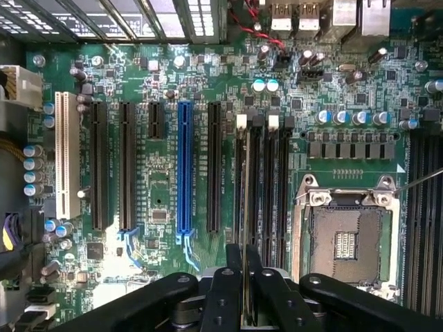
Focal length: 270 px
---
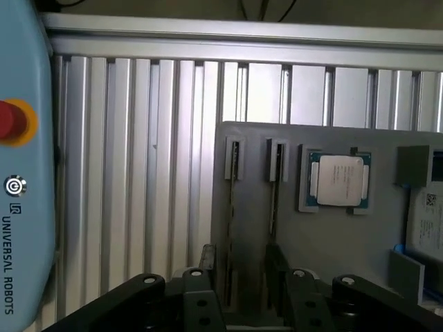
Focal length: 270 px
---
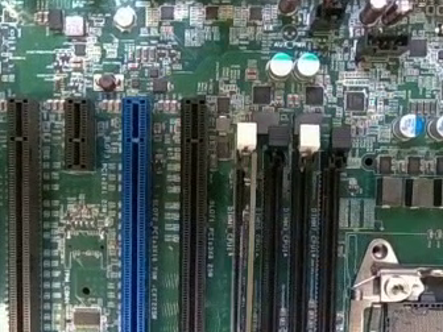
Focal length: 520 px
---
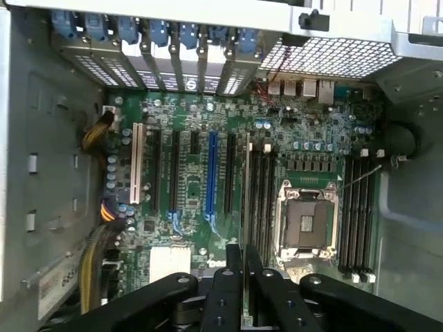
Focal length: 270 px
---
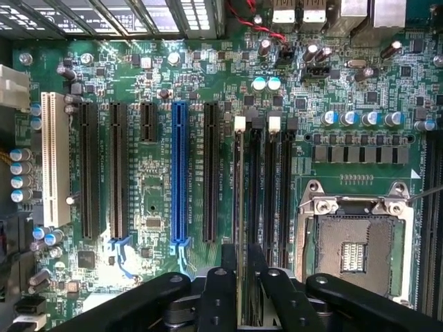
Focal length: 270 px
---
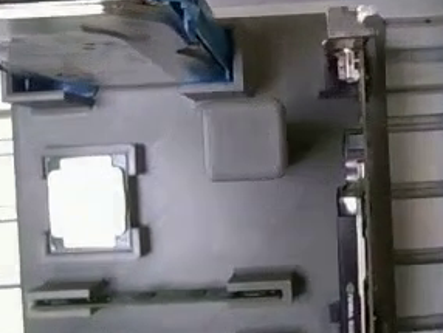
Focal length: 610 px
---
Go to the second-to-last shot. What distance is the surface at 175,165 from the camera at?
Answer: About 17.4 centimeters
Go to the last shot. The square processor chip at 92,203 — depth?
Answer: About 35.3 centimeters
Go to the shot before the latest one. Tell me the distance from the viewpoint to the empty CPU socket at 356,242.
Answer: About 17.9 centimeters
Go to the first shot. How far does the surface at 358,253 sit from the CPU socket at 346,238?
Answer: About 1.4 centimeters
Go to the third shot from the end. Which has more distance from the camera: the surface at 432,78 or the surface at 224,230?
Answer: The surface at 224,230
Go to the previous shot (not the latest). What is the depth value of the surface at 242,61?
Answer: About 17.7 centimeters
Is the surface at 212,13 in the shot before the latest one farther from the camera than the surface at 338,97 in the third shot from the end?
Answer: No
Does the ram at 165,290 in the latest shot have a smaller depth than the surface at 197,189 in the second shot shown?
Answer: No
